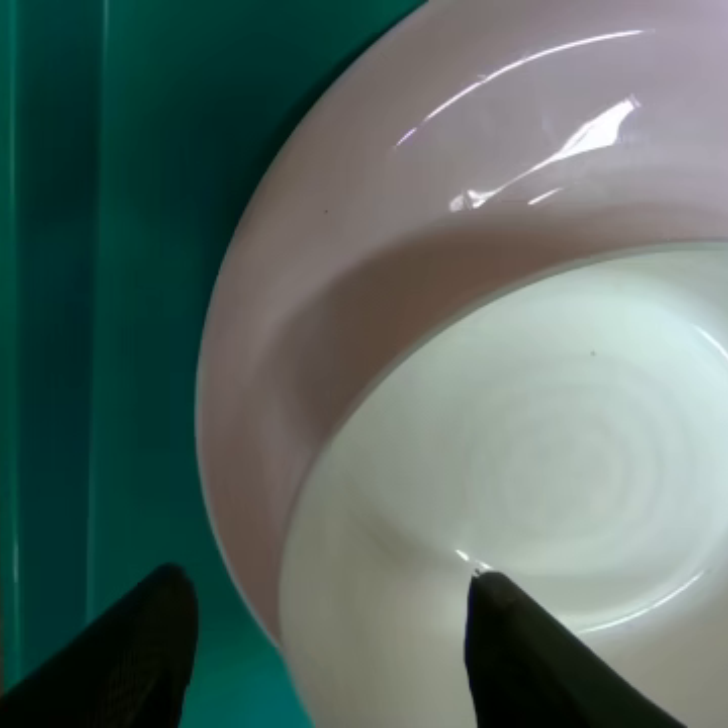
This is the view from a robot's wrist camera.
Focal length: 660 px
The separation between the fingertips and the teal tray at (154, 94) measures 4in.
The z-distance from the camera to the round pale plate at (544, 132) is 5in.
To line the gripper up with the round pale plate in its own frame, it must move 2in up.
